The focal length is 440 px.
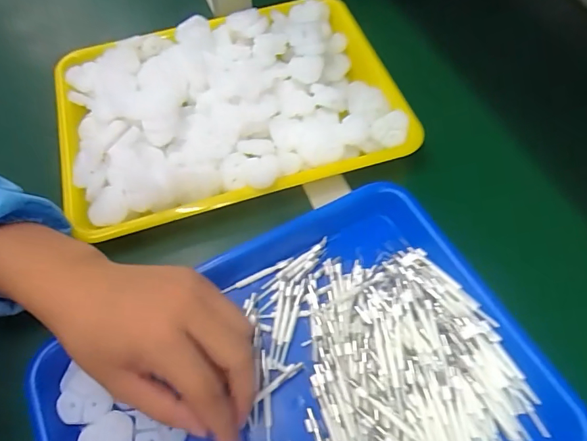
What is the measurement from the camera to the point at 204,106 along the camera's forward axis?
42.5 centimetres

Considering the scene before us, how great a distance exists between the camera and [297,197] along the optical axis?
0.40m

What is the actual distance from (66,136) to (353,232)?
0.29 m

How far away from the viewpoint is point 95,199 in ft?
1.26

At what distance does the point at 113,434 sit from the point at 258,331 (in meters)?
0.12

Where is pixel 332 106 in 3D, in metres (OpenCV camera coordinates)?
(0.038, -0.112, 0.434)

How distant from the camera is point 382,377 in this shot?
0.996 feet

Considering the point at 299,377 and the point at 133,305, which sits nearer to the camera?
the point at 133,305

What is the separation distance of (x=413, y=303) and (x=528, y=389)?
9.7 cm

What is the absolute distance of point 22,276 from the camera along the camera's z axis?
0.29 meters

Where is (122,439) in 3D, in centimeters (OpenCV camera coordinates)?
(-11.7, 15.0, 30.1)

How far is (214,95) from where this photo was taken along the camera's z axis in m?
0.42

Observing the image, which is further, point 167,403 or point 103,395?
point 103,395

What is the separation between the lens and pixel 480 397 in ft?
1.00

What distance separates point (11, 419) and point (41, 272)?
147 millimetres

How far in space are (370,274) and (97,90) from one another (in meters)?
0.32

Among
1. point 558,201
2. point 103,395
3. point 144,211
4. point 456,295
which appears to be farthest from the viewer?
point 558,201

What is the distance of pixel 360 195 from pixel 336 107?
103mm

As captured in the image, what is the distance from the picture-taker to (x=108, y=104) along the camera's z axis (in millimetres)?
424

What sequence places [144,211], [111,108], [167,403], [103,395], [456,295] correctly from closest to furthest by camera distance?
[167,403]
[103,395]
[456,295]
[144,211]
[111,108]

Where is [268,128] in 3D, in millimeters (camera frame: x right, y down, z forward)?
(-24, -88, 423)

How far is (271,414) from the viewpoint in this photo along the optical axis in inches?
12.49

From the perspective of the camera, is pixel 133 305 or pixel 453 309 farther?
pixel 453 309
